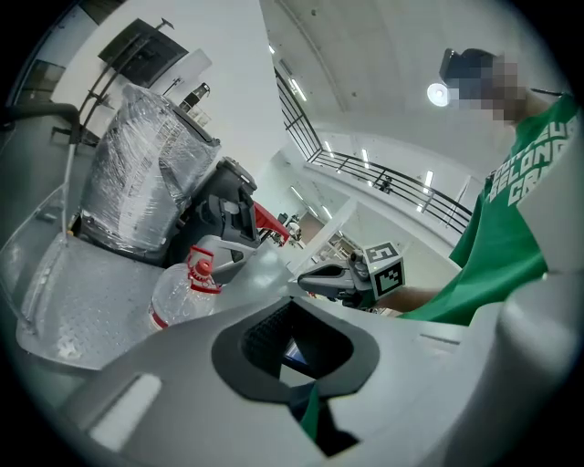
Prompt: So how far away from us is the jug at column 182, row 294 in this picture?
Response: 14.9 in

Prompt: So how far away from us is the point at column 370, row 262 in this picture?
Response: 8.5 in

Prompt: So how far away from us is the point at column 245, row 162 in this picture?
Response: 84.3 in

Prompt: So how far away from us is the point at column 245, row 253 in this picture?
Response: 43.3 in

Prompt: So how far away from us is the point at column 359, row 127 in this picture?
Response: 160.6 in

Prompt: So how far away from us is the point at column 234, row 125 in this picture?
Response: 66.8 in

